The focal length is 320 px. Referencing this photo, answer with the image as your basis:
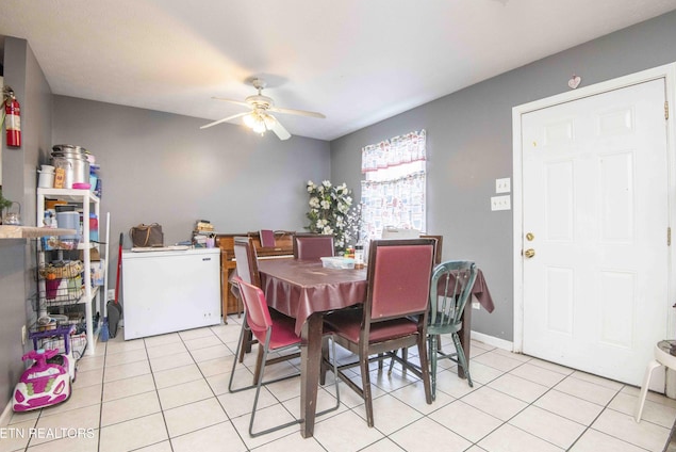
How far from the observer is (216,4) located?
6.80 ft

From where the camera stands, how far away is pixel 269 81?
3170 mm

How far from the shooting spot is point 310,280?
6.18 feet

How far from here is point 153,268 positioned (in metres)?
3.40

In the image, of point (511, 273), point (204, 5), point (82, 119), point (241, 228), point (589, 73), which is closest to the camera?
point (204, 5)

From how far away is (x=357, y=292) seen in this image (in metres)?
1.86

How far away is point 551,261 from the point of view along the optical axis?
9.04 ft

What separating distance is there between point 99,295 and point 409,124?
412cm

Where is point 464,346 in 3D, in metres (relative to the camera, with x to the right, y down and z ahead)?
(0.96, 0.91, 2.44)

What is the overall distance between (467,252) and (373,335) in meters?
1.86

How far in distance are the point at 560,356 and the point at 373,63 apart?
2957mm

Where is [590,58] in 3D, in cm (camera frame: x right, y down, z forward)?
(196, -130, 251)

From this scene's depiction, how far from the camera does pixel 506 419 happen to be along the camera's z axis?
1929mm

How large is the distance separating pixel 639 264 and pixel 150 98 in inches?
187

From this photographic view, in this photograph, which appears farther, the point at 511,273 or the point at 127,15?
the point at 511,273

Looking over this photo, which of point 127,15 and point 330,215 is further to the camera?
point 330,215

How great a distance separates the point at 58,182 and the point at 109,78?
3.69 feet

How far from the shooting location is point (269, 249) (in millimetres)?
4263

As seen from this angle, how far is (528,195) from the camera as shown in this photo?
9.48 ft

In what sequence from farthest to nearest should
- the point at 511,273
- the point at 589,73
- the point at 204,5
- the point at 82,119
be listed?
the point at 82,119 → the point at 511,273 → the point at 589,73 → the point at 204,5

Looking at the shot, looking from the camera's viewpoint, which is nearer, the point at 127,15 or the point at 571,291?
the point at 127,15

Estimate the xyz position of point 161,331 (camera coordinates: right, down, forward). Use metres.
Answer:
(-1.88, 1.12, 3.44)

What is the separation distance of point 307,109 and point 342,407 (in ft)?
10.7
